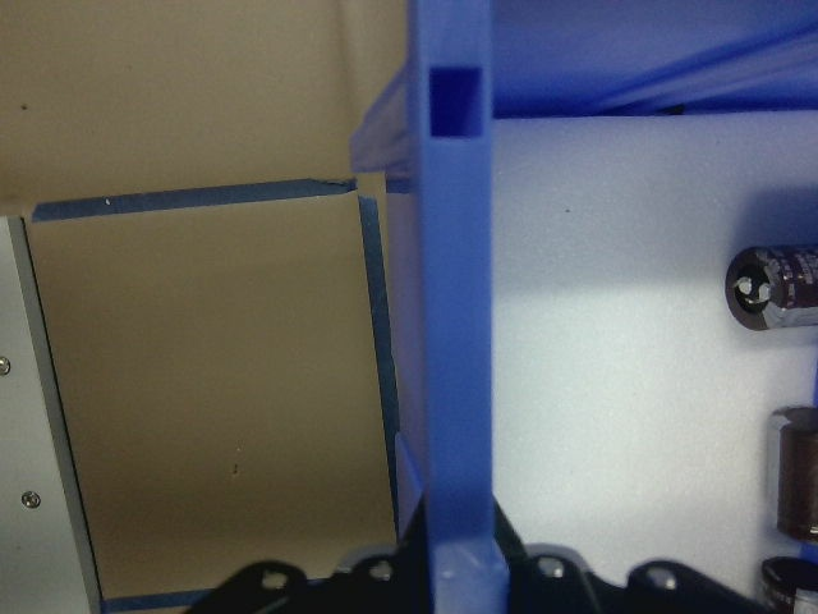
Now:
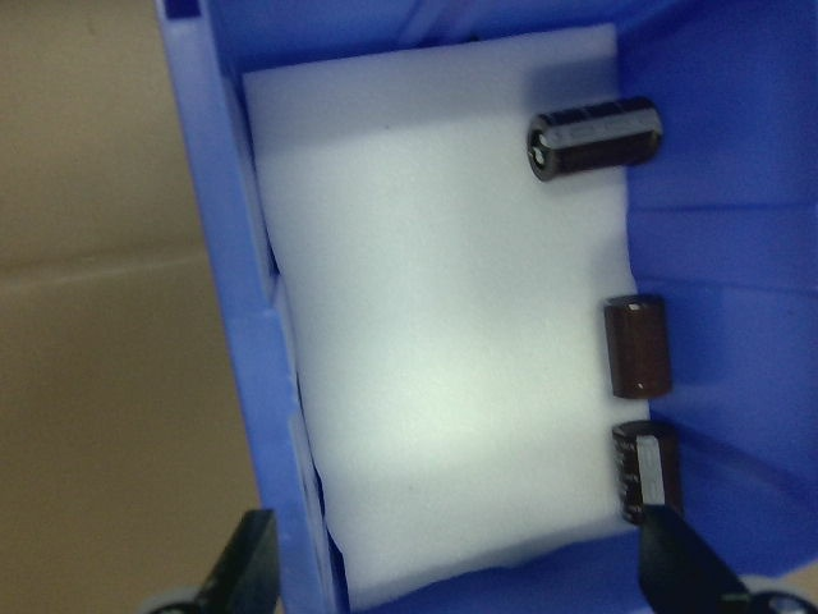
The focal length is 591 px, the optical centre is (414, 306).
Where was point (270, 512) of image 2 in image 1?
on the gripper
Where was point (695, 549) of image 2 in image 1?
on the gripper
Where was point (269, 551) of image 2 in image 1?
on the gripper
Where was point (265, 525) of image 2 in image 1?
on the gripper
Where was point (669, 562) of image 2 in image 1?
on the gripper
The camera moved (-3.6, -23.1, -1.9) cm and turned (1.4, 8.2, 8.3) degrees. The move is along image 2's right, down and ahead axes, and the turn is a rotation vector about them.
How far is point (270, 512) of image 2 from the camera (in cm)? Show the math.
Same point in image 1: it moves with the camera, so can't triangulate
Estimated depth ≈ 14.1 cm
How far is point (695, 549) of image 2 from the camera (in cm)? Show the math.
Same point in image 1: it moves with the camera, so can't triangulate
Estimated depth ≈ 12.0 cm
